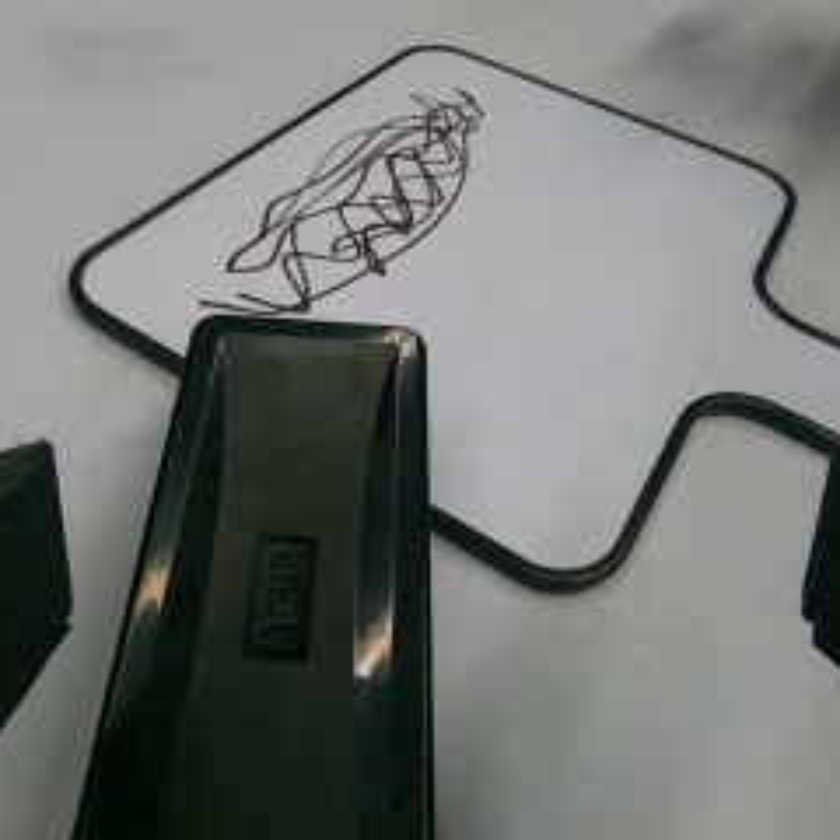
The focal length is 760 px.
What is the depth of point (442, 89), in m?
0.293
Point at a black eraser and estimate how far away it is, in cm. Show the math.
Location: (281, 579)
Endpoints: (134, 579), (425, 579)
Size in the image = 425 - 134 = 291 px
Real size ~ 4.7 cm
Distance = focal length * real size / size in the image = 760 * 4.7 / 291 = 12.3 cm
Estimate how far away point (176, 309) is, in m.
0.202
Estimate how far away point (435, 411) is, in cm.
18.6
